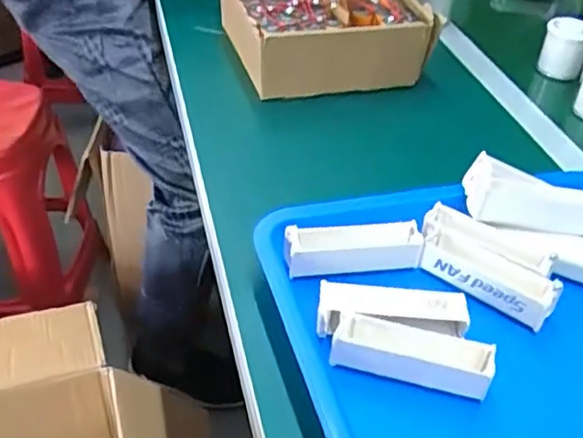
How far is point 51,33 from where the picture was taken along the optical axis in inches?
40.40

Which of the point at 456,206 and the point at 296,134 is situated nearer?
the point at 456,206

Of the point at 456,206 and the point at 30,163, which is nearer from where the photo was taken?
the point at 456,206

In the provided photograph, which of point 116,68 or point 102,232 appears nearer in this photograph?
point 116,68

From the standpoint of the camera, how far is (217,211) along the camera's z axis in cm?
81.9

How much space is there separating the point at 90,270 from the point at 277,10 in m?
0.984

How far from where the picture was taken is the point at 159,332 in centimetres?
126.6

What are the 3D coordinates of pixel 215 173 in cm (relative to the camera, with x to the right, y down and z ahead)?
(-9.4, -5.7, 82.4)

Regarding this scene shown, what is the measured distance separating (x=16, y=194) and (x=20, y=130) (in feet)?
0.478

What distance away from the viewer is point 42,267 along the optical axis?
4.275 feet

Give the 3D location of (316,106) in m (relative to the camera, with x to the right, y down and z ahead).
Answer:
(0.029, -0.129, 0.754)

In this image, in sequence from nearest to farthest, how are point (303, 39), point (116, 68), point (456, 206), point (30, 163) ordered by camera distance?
point (456, 206), point (303, 39), point (116, 68), point (30, 163)

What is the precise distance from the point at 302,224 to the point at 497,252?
0.498ft

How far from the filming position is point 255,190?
2.665ft

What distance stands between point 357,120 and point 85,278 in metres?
0.995

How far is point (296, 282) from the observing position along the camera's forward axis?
0.488 metres

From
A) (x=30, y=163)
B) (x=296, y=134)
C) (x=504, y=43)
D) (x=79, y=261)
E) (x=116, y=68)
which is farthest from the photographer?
(x=79, y=261)

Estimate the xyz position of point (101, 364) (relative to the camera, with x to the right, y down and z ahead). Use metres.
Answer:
(-0.235, 0.181, 0.816)

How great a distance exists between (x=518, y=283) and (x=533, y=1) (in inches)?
33.36

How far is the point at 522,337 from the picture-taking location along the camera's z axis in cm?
46.6

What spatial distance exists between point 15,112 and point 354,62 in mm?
800

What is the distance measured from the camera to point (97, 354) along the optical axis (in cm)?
83.4

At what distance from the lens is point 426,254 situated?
1.643ft
